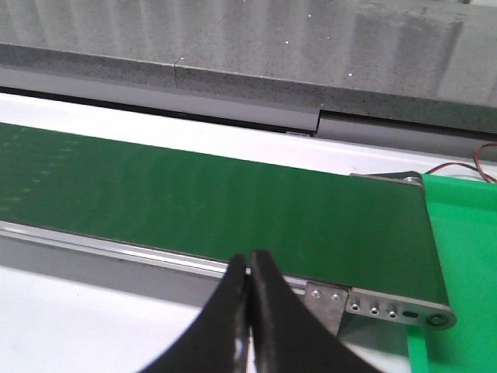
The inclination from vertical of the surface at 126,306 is 90 degrees.
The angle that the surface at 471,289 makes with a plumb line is 88 degrees.
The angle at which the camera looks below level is 40 degrees.
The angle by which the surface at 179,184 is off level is 1 degree.
